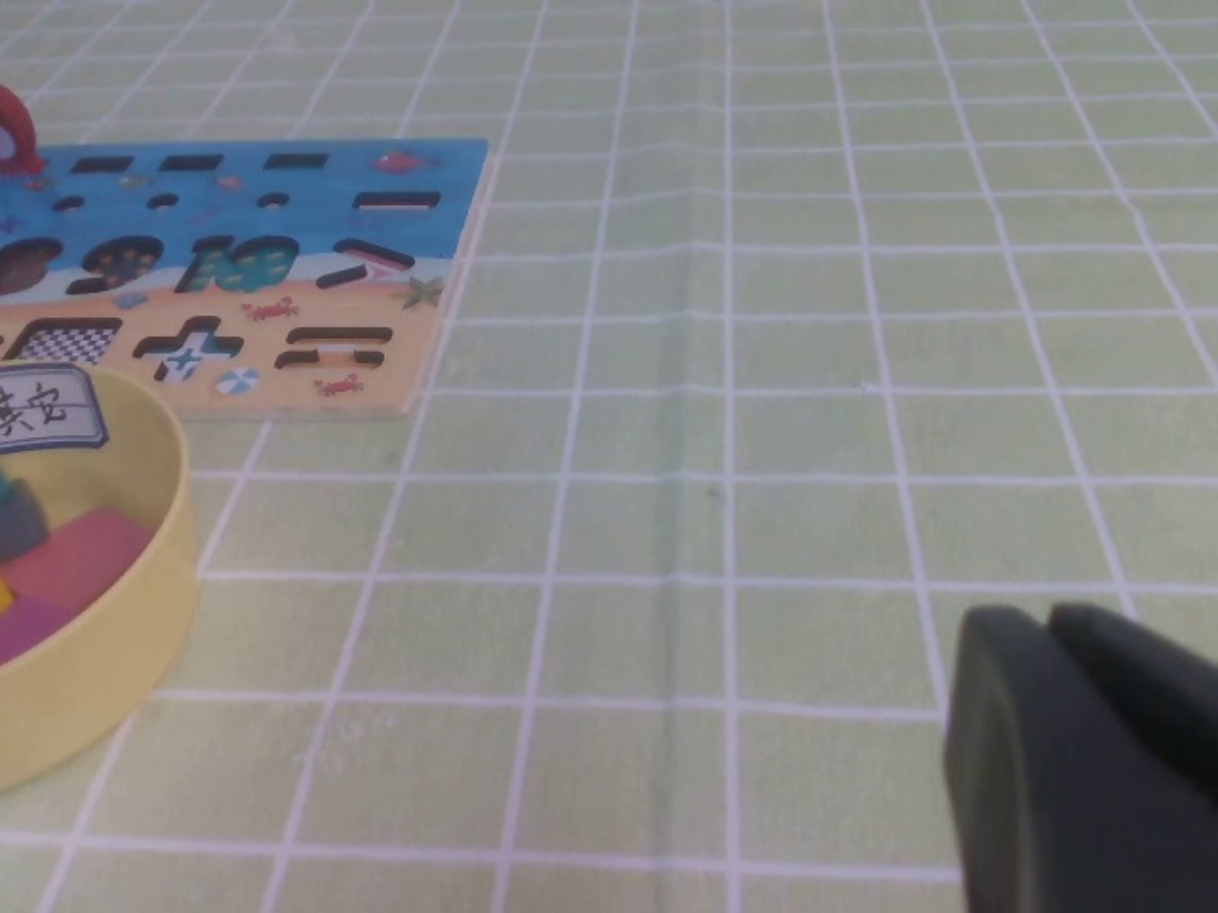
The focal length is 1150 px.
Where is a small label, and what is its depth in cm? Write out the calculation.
Location: (48, 400)
Edges: (49, 364), (54, 448)
Size in the image = √((54 - 49)² + (448 - 364)²) = 84 px
Actual size ≈ 2.5 cm
Distance from the camera = focal length · actual size / size in the image = 1150 · 2.5 / 84 = 34.2 cm
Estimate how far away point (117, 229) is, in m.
0.472
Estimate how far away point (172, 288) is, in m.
0.433
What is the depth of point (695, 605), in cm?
29.6
